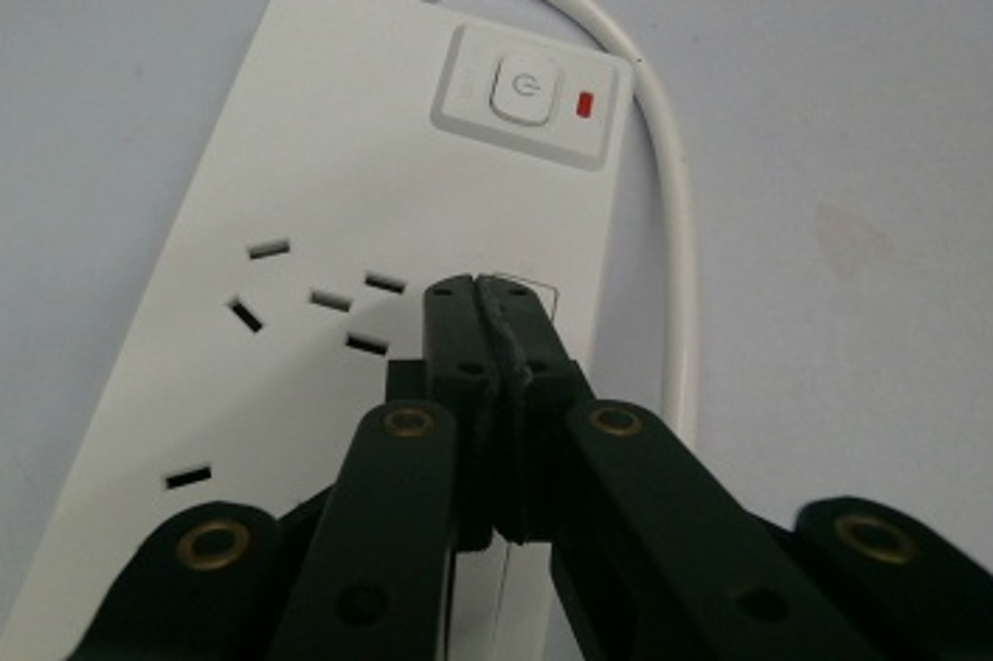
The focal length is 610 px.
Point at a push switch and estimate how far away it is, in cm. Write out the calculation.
Pixel: (524, 94)
Edge pixels: (497, 81), (552, 95)
Size in the image = sqrt((552 - 497)**2 + (95 - 81)**2) = 57 px
True size ~ 1.2 cm
Depth = focal length * true size / size in the image = 610 * 1.2 / 57 = 12.8 cm
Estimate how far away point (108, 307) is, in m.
0.14
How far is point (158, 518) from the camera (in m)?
0.10
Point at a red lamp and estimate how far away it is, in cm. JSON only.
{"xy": [586, 105], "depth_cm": 13.4}
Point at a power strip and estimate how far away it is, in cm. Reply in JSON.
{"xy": [400, 268], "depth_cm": 12.0}
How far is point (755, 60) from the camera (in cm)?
17.7
